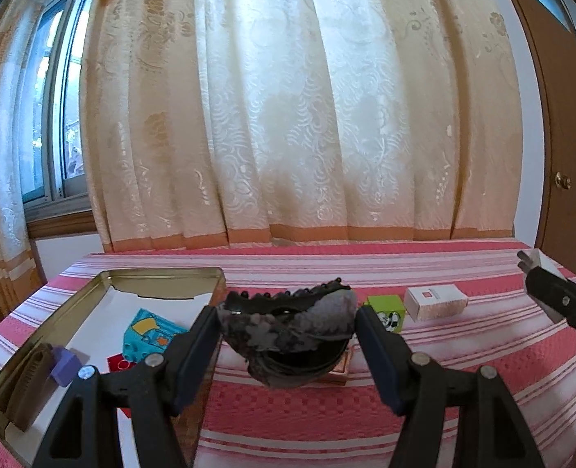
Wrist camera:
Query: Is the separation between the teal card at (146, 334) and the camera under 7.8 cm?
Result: no
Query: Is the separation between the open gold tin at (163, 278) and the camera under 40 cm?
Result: yes
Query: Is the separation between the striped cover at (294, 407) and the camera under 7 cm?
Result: no
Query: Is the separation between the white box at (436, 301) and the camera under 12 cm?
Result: no
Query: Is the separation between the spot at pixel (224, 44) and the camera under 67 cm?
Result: yes
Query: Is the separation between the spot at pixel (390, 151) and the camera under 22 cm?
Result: no
